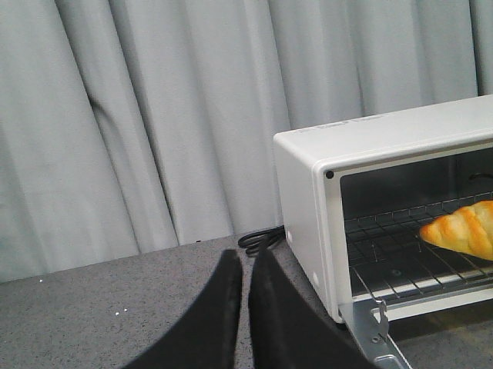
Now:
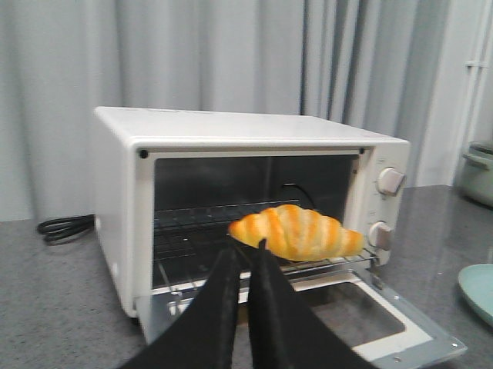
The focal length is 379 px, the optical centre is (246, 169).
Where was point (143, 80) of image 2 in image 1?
[305, 98]
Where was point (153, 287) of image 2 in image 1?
[353, 294]
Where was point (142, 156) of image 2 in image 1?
[328, 176]
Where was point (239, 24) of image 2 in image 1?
[393, 18]
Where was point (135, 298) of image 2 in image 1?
[339, 305]
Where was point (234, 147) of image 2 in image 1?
[416, 153]
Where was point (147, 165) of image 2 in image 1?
[334, 184]
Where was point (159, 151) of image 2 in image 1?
[343, 170]
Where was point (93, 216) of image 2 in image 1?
[283, 228]
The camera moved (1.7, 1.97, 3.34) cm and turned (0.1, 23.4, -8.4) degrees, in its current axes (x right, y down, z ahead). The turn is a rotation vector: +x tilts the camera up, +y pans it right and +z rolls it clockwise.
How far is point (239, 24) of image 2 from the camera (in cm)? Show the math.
Same point in image 1: (393, 18)
Lens distortion: small
With the camera's turn undone = (393, 18) rotated by (-0.1, -23.4, 8.4) degrees = (250, 41)
Shift in y = 41 - 24 = 17 px
Pixels from centre = 41 - 169 = -128 px
Depth = (focal length * move down - pixels from centre * move ahead) / shift = (379 * 1.97 - (-128) * 3.34) / 17 = (746.63 - (-427.52)) / 17 = 1174.15 / 17 = 69.1 cm
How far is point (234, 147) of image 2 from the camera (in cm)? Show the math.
Same point in image 1: (416, 153)
Lens distortion: small
With the camera's turn undone = (416, 153) rotated by (-0.1, -23.4, 8.4) degrees = (252, 167)
Shift in y = 167 - 147 = 20 px
Pixels from centre = 167 - 169 = -2 px
Depth = (focal length * move down - pixels from centre * move ahead) / shift = (379 * 1.97 - (-2) * 3.34) / 20 = (746.63 - (-6.68)) / 20 = 753.31 / 20 = 37.7 cm
